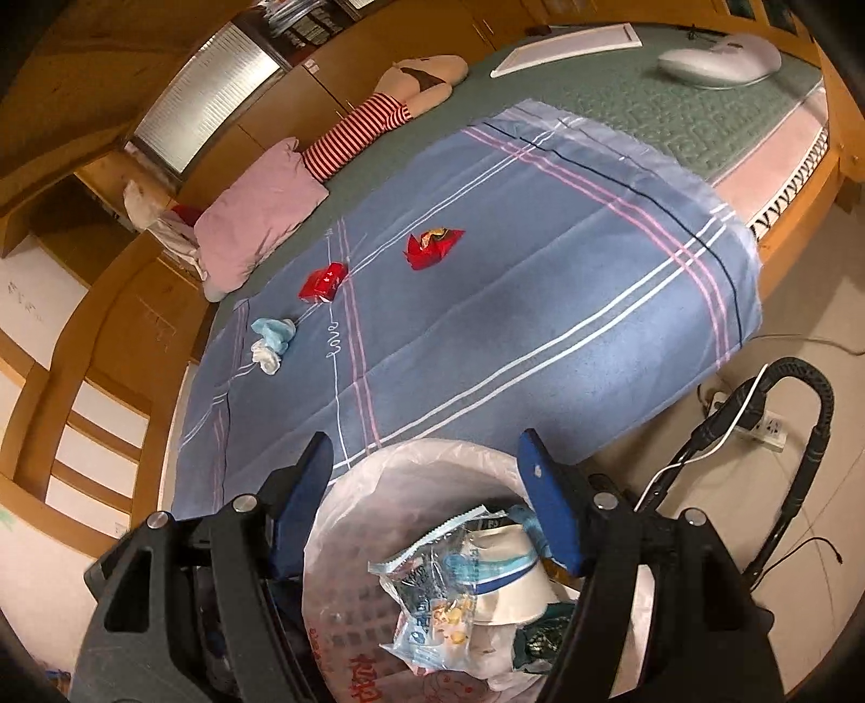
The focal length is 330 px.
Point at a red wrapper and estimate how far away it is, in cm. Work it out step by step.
Location: (432, 248)
Endpoints: (404, 254), (456, 242)
Apparent size = sqrt((456 - 404)^2 + (254 - 242)^2) = 53 px
True size ≈ 6.4 cm
Distance = focal length * true size / apparent size = 330 * 6.4 / 53 = 39.8 cm
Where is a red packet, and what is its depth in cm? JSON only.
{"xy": [322, 282], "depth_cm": 49.4}
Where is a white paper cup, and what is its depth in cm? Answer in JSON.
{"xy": [514, 589], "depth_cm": 18.7}
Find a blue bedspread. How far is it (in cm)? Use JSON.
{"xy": [514, 302], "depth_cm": 29.3}
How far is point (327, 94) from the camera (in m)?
1.062
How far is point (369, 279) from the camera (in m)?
0.461
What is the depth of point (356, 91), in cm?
108.1
